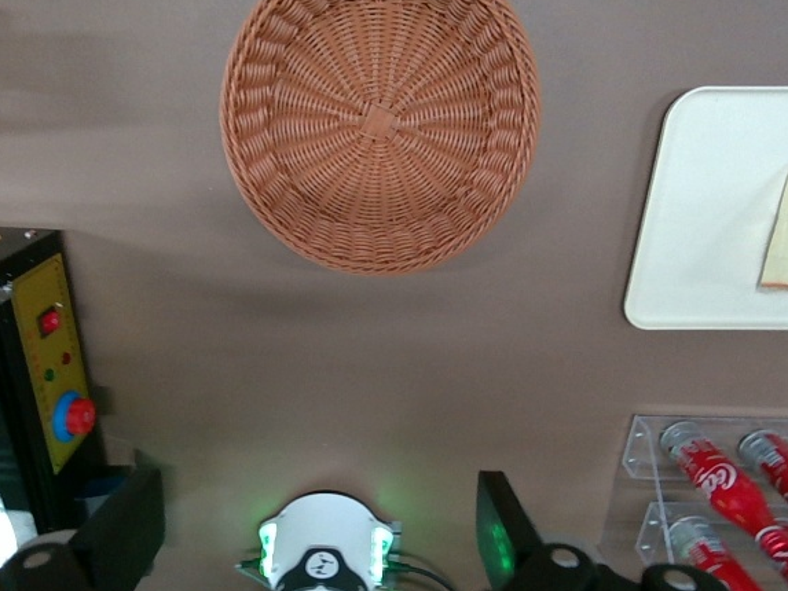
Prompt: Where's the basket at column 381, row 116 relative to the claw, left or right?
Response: right

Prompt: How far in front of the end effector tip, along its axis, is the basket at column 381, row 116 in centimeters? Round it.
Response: 40

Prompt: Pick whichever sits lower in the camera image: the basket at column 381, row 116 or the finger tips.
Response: the finger tips

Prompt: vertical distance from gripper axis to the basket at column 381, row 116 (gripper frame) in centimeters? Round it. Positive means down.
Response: -18

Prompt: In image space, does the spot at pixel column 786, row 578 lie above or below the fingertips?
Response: below

